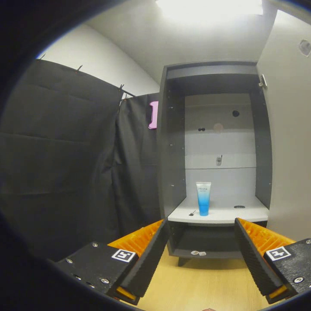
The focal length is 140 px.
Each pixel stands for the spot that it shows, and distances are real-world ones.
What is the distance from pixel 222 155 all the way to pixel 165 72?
486 mm

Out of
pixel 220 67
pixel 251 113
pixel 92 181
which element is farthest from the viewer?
pixel 92 181

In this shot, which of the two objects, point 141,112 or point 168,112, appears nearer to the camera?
point 168,112

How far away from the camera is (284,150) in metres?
0.220

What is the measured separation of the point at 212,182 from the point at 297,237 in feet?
1.556

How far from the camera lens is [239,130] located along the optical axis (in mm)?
545

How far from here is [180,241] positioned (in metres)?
0.478

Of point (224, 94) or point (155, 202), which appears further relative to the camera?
point (155, 202)

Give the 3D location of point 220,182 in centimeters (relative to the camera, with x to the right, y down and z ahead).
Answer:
(28.5, 14.0, 56.9)

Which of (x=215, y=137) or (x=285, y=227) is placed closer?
(x=285, y=227)

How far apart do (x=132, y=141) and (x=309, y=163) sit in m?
1.023

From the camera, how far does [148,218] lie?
0.954m

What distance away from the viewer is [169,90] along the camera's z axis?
0.502 m

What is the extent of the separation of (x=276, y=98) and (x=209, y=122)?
0.383m

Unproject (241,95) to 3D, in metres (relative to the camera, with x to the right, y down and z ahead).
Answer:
(0.401, -0.356, 0.534)

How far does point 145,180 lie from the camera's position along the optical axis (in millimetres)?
987

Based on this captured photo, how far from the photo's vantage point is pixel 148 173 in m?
0.987

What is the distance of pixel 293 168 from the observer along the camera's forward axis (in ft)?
0.599

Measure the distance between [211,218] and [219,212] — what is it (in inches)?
2.17

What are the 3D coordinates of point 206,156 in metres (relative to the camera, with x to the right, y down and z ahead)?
(0.228, 0.005, 0.606)

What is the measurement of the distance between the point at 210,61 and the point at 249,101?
331 mm

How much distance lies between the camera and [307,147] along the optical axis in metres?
0.132

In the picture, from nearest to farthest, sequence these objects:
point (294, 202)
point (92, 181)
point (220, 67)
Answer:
point (294, 202)
point (220, 67)
point (92, 181)
